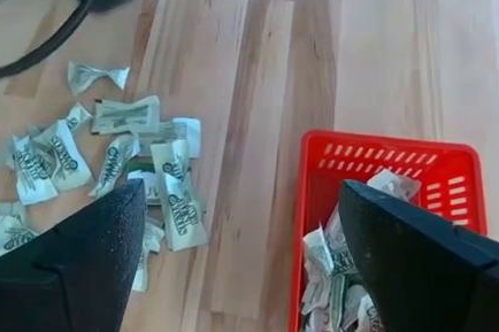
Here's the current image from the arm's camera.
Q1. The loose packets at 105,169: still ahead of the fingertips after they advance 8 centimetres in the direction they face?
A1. Yes

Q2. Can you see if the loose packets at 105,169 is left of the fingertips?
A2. Yes

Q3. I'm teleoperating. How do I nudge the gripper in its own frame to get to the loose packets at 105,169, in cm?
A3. 9.8 left, 8.2 down, 17.9 forward

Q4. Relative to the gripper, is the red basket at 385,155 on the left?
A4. No

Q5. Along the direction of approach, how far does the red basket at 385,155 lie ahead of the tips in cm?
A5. 14.4

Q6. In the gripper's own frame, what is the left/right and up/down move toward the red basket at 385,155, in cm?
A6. 11.2 right, 5.3 down

